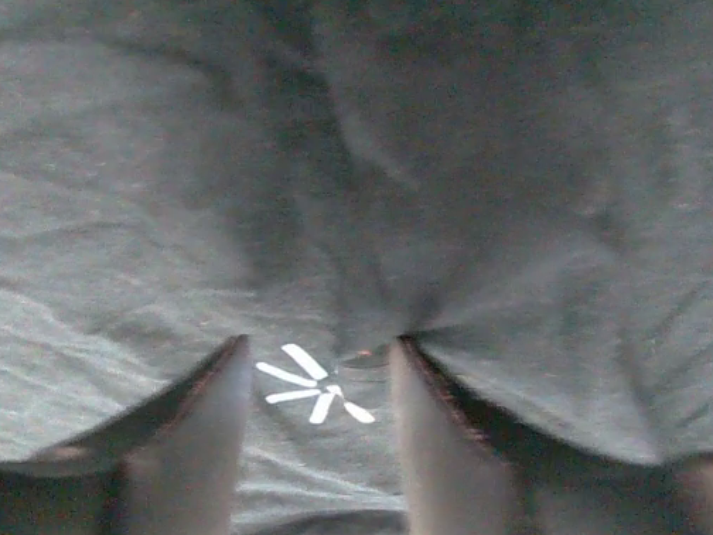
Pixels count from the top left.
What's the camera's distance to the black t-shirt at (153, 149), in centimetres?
12.5 cm
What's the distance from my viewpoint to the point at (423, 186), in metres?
0.127 m
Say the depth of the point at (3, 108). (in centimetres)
12.1 cm
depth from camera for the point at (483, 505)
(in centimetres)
6.5 cm
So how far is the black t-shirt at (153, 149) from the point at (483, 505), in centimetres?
10.3 cm
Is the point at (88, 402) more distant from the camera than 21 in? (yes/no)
no
